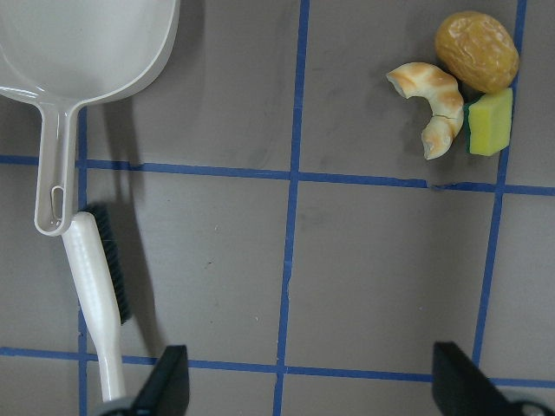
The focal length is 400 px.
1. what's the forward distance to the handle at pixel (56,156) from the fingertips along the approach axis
Something like 9.3 in.
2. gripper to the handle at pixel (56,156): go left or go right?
Left, as far as I can tell.
